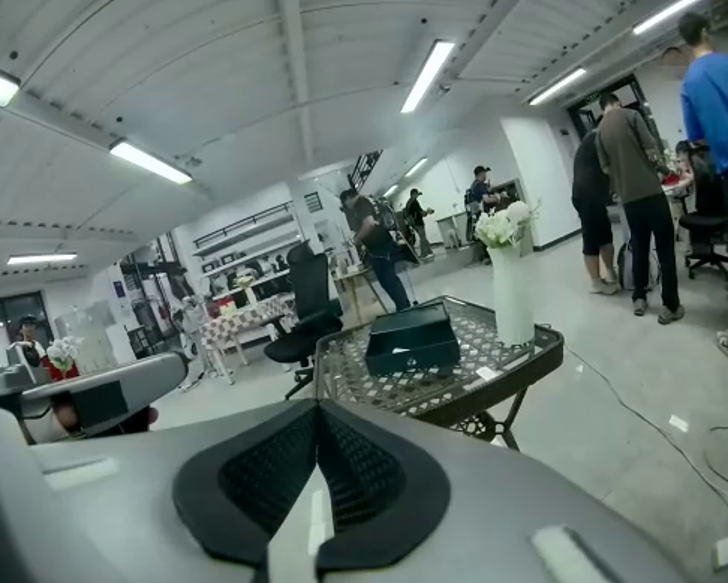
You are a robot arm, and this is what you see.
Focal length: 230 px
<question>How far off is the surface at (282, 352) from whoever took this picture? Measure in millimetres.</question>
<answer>about 1475 millimetres</answer>
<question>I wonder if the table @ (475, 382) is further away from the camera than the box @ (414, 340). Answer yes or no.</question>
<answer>no</answer>
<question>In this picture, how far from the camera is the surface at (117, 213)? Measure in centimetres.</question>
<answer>about 218.5 centimetres</answer>
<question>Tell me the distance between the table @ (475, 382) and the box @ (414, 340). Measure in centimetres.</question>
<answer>about 24.7 centimetres</answer>
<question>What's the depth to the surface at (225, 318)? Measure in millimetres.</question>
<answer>about 2021 millimetres</answer>
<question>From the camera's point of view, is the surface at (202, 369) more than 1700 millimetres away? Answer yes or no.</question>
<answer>yes</answer>
